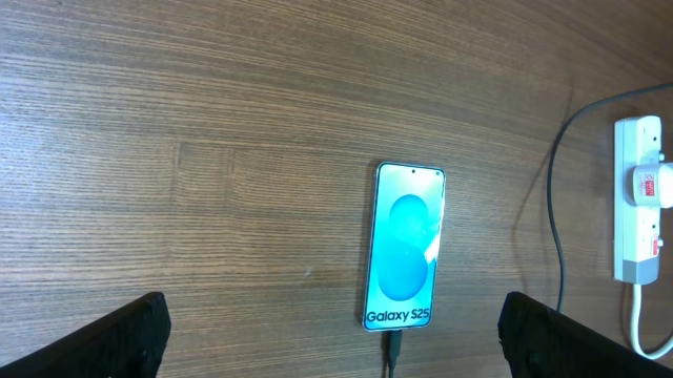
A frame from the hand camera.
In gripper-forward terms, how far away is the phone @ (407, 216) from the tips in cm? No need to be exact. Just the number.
19
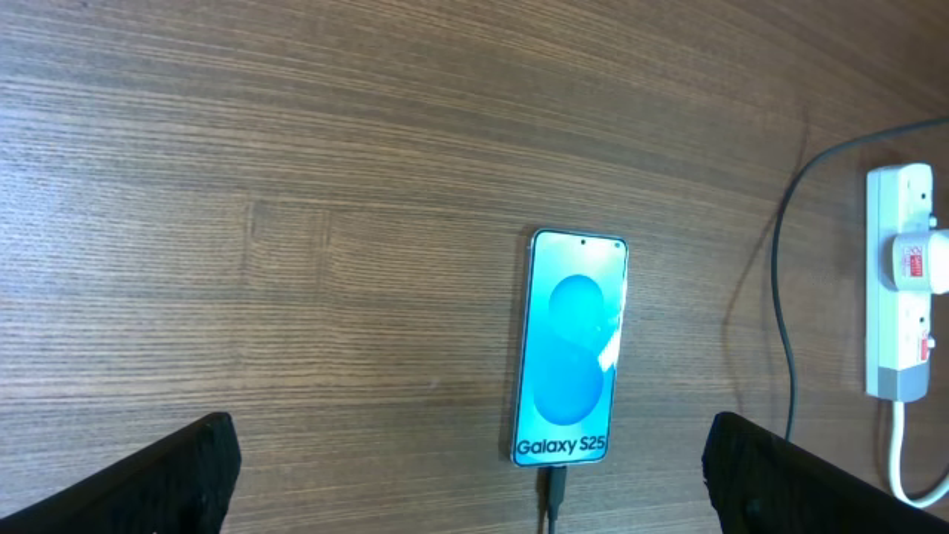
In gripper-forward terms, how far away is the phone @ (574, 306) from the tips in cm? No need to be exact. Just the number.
19
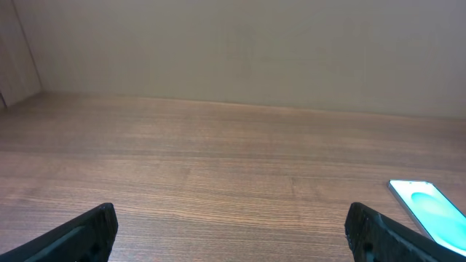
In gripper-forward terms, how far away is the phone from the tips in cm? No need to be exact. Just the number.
16
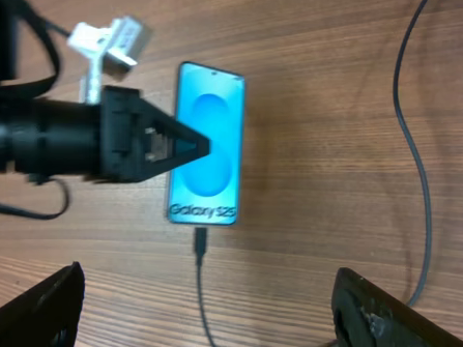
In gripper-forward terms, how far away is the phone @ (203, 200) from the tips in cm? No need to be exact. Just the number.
19
